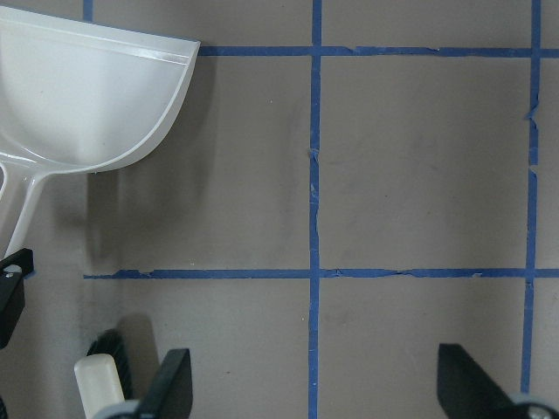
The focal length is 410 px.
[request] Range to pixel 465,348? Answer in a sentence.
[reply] I'd say 0.448 meters.
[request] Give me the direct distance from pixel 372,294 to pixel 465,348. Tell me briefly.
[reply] Roughly 0.121 meters in a straight line.
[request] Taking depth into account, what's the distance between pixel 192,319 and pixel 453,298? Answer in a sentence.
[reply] I'd say 0.286 meters.
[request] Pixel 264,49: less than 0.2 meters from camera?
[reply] No.
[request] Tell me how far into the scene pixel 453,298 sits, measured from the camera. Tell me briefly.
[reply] Estimated at 0.445 meters.
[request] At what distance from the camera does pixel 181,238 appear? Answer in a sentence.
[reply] Its depth is about 0.438 meters.
